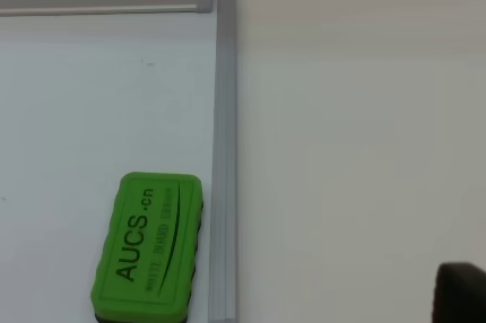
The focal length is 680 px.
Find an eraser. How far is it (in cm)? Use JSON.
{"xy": [149, 246], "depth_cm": 42.4}
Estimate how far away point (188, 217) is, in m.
0.440
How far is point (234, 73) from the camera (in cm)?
56.9
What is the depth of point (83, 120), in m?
0.546
